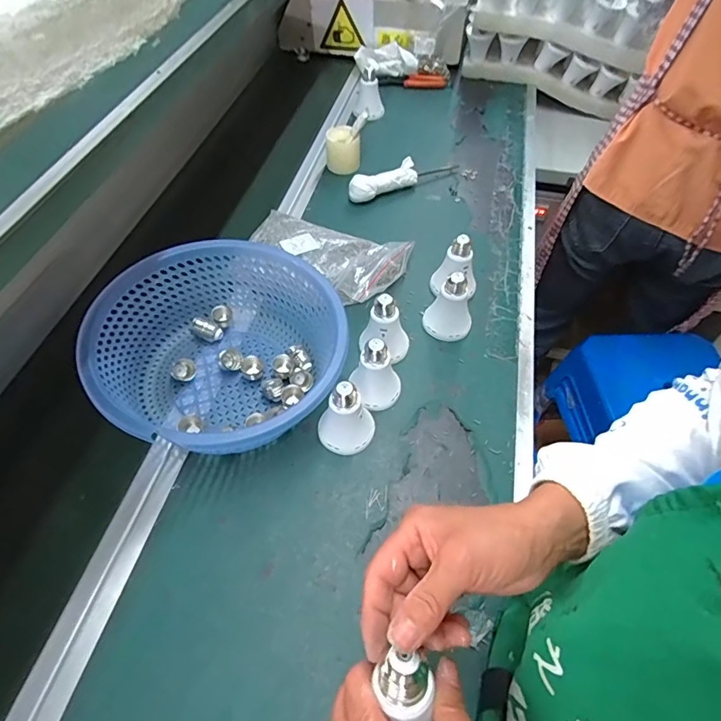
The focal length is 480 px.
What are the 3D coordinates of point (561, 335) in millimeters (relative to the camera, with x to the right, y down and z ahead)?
(473, -59, 1122)

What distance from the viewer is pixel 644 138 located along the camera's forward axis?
723mm

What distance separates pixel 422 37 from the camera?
3.570ft

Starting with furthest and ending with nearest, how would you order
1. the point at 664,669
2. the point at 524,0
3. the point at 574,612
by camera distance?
1. the point at 524,0
2. the point at 574,612
3. the point at 664,669

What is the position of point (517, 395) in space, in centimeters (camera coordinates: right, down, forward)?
(19.5, 4.4, 59.1)

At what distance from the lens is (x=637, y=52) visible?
99.9 cm

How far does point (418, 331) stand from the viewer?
0.652 metres

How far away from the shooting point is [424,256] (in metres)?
0.744

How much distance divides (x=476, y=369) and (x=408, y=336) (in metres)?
0.101

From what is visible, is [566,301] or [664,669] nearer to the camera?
[664,669]

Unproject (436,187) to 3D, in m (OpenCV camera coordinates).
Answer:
(0.137, -0.312, 0.858)

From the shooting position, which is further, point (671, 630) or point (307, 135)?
point (307, 135)

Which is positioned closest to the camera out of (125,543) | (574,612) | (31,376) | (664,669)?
(664,669)

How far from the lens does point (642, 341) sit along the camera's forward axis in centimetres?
96.8

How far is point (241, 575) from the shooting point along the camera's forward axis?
47.1 centimetres

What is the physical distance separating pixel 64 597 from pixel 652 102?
3.222 ft

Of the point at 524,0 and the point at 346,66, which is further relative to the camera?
the point at 346,66

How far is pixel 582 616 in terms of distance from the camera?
0.758 ft

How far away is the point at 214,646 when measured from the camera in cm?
43.5

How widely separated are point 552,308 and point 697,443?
0.778m

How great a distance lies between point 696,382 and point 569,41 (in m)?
0.995

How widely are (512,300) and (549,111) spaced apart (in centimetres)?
68.1

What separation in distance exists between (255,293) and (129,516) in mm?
305
